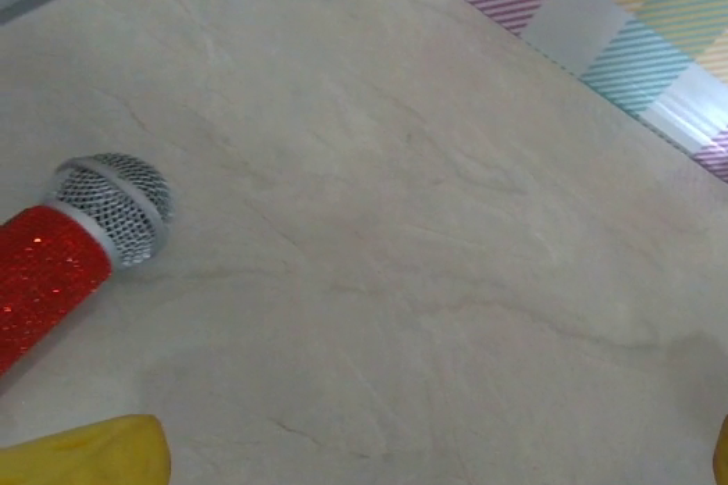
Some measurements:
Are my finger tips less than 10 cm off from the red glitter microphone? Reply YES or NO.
NO.
